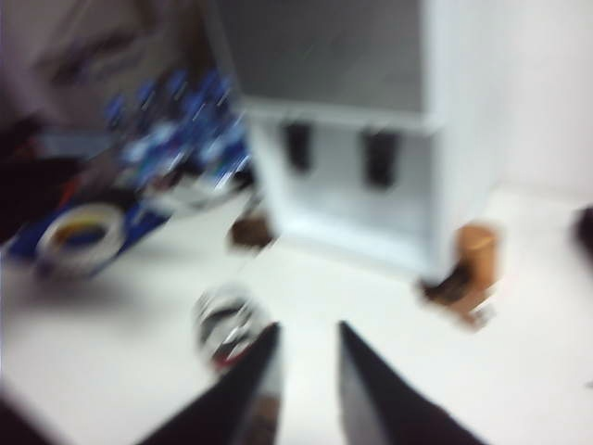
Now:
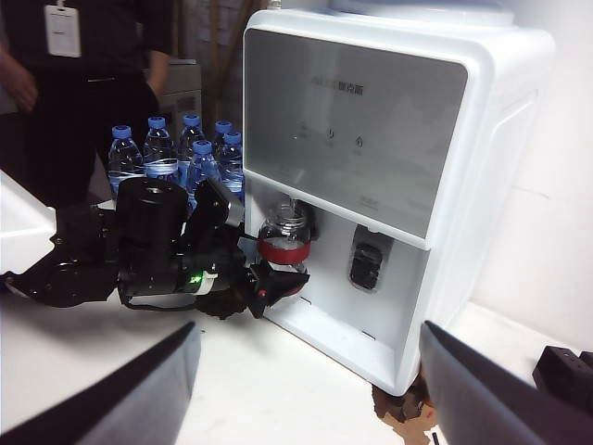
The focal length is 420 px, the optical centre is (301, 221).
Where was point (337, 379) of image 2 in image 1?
[377, 282]
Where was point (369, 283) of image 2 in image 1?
[388, 180]
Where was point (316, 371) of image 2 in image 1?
[355, 279]
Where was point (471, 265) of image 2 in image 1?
[490, 145]
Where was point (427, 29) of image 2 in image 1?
out of view
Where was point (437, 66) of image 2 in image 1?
out of view
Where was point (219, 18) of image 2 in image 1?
out of view
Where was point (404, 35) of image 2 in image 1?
out of view
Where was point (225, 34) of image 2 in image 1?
out of view
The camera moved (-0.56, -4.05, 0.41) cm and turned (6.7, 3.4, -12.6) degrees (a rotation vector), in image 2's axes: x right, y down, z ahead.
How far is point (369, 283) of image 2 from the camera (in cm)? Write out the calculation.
Match in image 1: (388, 180)
Lens distortion: small
Corrected for the turn = (388, 180) rotated by (-6.7, -3.4, 12.6) degrees = (364, 246)
Shift in y = 246 - 283 = -37 px
Pixels from centre = 246 - 221 = 25 px
Depth = (focal length * move down - pixels from centre * move ahead) / shift = (420 * (-4.05) - 25 * 0.41) / (-37) = (-1701 - 10.25) / (-37) = -1711.25 / (-37) = 46.2 cm
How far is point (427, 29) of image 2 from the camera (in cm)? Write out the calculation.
Match in image 1: out of view, so can't triangulate
Depth: about 35.3 cm
